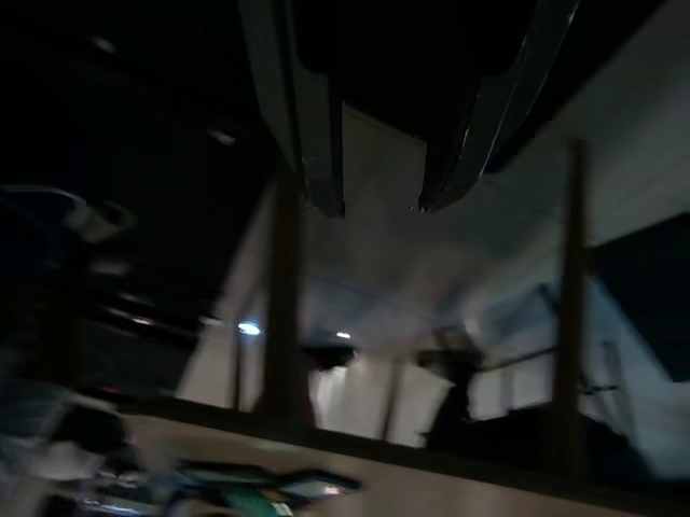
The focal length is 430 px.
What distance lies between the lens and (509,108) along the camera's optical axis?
2.78 inches

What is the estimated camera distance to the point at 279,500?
45.7cm

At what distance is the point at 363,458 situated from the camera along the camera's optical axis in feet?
1.12

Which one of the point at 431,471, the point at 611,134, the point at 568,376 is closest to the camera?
the point at 431,471

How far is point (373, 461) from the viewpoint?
34.2 centimetres

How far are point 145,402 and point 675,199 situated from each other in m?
1.12

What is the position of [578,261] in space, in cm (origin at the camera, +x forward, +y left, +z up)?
(76.3, -42.5, 0.4)

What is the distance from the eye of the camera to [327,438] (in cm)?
33.7

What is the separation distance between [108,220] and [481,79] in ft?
4.25

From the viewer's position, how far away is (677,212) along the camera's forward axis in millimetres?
971

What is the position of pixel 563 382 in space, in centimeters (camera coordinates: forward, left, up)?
(66.2, -34.7, -18.7)

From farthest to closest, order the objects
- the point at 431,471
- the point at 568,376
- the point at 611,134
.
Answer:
the point at 611,134 → the point at 568,376 → the point at 431,471

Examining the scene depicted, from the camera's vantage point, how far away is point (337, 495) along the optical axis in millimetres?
456

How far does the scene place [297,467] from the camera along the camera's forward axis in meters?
0.39

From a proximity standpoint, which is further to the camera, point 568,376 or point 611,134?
point 611,134

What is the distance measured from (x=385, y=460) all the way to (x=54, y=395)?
3.166 feet

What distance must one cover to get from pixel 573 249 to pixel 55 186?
40.12 inches

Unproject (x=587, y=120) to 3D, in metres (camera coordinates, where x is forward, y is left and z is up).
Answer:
(0.844, -0.489, 0.286)

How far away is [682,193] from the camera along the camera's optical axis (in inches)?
36.70

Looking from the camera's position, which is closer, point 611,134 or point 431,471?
point 431,471

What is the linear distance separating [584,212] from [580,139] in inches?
6.89

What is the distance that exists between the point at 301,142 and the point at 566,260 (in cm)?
81.2

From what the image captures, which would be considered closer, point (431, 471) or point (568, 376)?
point (431, 471)
